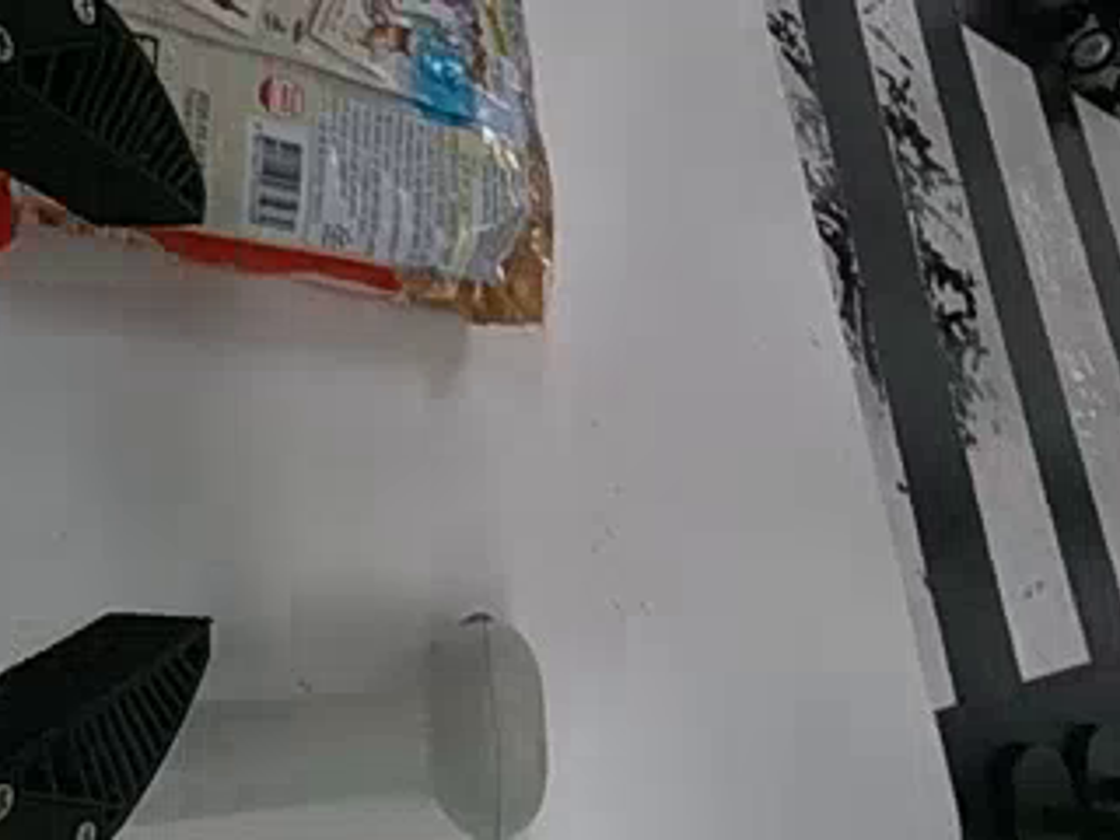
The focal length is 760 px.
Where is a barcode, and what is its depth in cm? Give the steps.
Pixel: (274, 148)
Opposite edges: (274, 228), (280, 137)
Size in the image = sqrt((280 - 274)**2 + (228 - 137)**2) = 91 px
Actual size ~ 3.1 cm
Depth = focal length * actual size / size in the image = 760 * 3.1 / 91 = 25.9 cm
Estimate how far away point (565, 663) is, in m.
0.323
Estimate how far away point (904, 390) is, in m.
1.972
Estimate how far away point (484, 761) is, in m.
0.227
